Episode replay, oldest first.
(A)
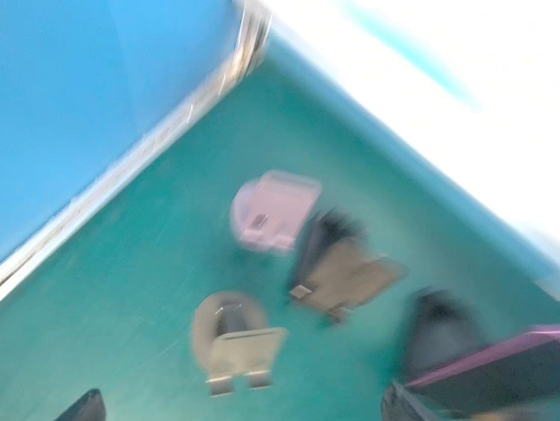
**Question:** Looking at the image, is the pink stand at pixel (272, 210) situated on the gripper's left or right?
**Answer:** right

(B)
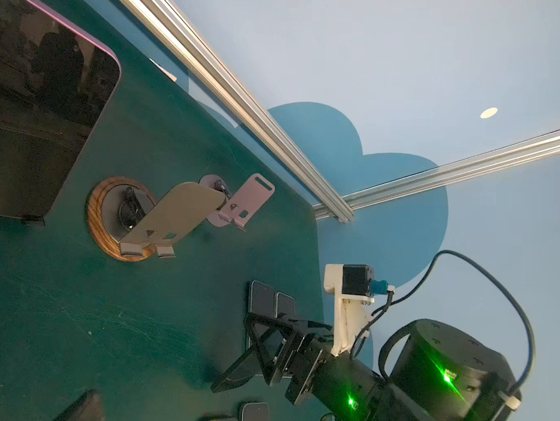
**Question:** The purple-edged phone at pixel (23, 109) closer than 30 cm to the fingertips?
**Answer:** yep

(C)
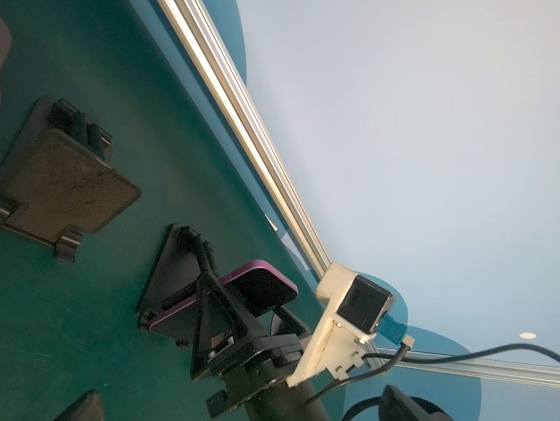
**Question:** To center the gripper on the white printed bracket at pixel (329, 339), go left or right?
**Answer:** right

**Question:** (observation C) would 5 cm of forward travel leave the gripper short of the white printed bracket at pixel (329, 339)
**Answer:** yep

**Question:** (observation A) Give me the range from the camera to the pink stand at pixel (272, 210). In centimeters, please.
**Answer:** approx. 28.3 cm

